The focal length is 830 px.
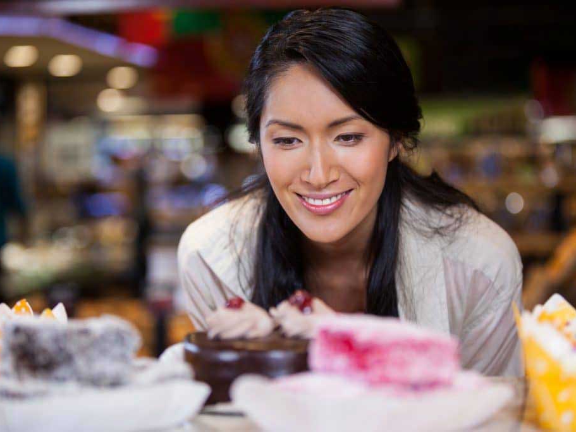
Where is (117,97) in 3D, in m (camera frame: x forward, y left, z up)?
(13.11, 2.70, 1.88)

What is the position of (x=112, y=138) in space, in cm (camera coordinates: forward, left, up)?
(1617, 345, 152)

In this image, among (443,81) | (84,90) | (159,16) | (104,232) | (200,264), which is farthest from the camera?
(443,81)

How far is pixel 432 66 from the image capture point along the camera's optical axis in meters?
12.4

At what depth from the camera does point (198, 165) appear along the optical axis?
45.4 ft

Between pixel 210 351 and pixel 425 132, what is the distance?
43.7 ft

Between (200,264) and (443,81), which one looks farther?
(443,81)

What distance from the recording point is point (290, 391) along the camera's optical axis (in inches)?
43.1

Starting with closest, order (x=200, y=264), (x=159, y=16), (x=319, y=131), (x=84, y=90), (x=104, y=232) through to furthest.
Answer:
(x=319, y=131)
(x=200, y=264)
(x=159, y=16)
(x=104, y=232)
(x=84, y=90)

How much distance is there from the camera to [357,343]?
1.09 meters

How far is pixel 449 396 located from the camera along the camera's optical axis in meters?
1.08

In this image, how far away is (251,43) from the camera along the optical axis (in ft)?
22.1

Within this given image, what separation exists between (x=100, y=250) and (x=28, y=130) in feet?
7.80

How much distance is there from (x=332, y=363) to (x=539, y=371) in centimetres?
31

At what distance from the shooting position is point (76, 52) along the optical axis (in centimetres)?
754

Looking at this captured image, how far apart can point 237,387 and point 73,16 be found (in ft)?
19.6

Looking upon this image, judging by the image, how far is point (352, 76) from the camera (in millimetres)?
1683

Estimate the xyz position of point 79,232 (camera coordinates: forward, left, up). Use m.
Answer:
(8.35, 2.11, -0.17)

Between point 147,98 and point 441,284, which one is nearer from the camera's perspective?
point 441,284

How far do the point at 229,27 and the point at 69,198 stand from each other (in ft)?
12.7

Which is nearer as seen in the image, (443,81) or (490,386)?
(490,386)

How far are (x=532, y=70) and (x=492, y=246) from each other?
1049 cm

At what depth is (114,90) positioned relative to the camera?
1134cm
